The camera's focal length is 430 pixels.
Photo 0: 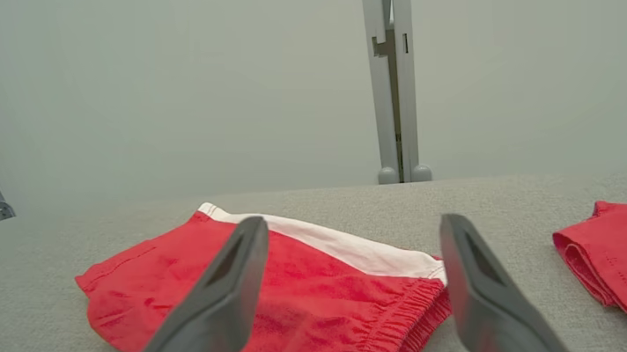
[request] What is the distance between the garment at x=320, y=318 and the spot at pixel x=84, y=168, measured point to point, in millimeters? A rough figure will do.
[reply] 984 mm.
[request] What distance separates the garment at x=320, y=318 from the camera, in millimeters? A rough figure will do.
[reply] 234 mm.
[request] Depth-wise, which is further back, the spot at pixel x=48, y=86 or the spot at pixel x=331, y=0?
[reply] The spot at pixel x=48, y=86.
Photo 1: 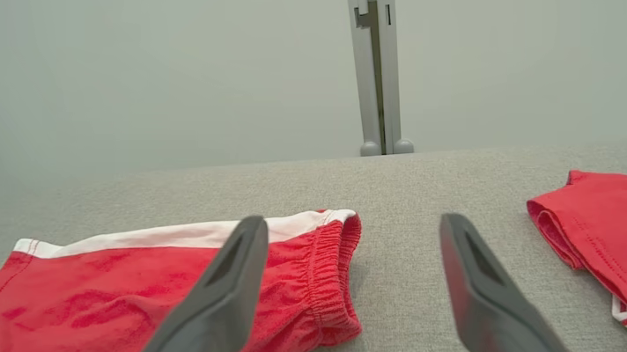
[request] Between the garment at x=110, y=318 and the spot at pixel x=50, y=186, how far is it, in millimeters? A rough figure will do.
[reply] 385 mm.
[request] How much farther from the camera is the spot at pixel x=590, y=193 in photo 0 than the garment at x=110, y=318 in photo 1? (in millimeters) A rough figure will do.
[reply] 136 mm.
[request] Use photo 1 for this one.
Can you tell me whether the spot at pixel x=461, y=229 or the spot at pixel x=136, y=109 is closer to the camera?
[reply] The spot at pixel x=461, y=229.
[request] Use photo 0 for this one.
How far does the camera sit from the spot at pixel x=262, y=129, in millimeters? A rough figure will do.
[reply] 928 mm.
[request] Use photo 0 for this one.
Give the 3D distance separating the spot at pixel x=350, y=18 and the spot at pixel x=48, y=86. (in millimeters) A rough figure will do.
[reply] 677 mm.
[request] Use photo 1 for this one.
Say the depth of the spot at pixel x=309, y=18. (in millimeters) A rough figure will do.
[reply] 825 mm.
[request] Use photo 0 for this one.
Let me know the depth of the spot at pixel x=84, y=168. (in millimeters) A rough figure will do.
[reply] 1051 mm.
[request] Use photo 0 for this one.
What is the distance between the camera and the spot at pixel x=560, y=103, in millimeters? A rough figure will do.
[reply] 780 mm.
